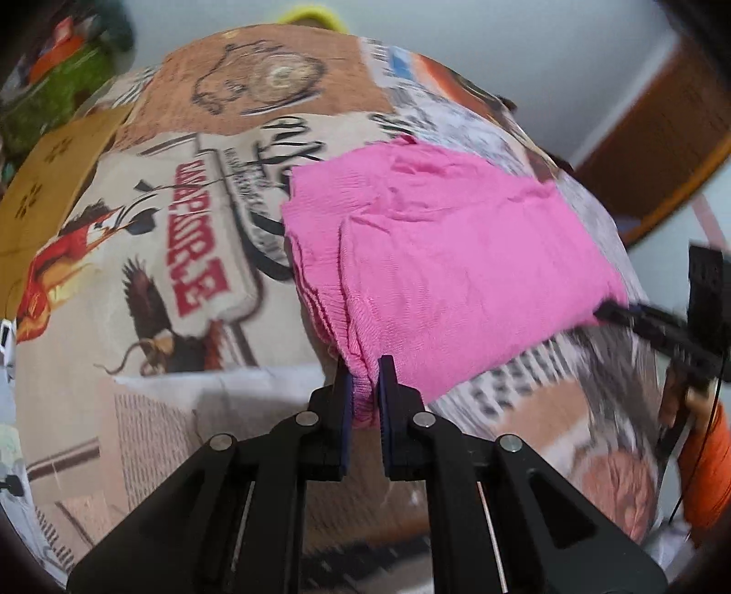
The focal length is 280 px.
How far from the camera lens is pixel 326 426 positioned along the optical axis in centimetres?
7.4

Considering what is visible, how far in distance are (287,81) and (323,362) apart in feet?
1.44

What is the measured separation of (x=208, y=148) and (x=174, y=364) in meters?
0.29

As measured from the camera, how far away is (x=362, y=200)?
0.16m

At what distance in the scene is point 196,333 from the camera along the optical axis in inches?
5.29

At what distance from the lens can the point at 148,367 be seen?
0.13m

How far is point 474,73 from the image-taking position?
1.10 metres

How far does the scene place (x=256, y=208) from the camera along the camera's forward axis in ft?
0.60

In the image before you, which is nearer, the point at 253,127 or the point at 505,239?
the point at 505,239

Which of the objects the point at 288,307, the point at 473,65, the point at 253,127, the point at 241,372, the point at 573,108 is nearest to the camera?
the point at 241,372

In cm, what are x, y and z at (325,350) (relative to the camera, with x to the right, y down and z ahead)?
(-2.1, 2.9, 14.5)

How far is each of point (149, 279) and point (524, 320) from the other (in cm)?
23.7

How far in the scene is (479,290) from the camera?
14.7cm

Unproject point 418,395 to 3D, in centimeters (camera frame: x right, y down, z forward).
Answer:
(1.8, 3.3, 8.9)

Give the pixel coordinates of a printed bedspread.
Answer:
(151, 256)

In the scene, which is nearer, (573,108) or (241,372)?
(241,372)

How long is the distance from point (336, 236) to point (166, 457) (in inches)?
6.24

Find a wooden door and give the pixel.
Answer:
[662, 151]

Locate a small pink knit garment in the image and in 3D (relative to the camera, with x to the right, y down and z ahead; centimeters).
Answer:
(447, 247), at (4.7, -2.8, 15.7)

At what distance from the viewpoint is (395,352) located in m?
0.12
